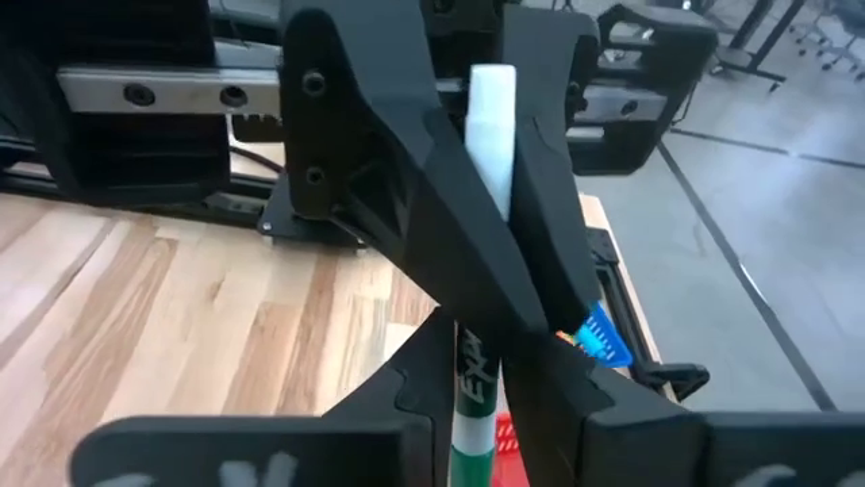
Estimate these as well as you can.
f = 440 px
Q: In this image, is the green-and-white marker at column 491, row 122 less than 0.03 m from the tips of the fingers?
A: no
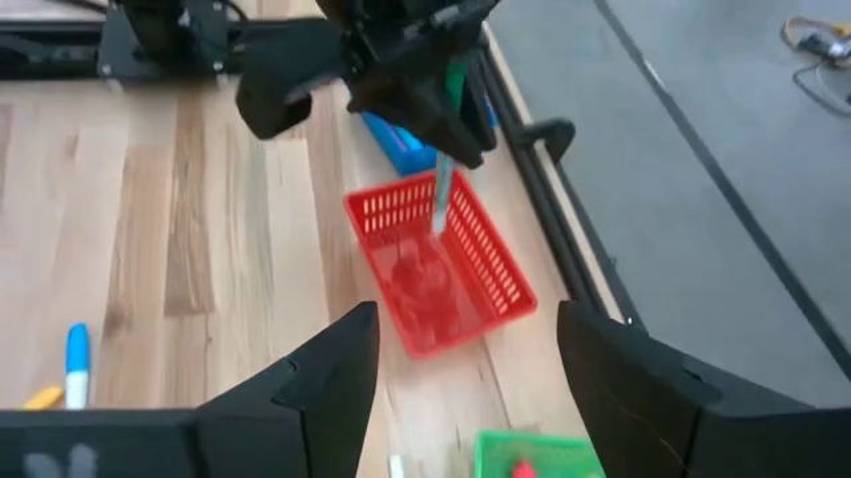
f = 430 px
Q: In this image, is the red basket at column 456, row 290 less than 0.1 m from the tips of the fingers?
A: no
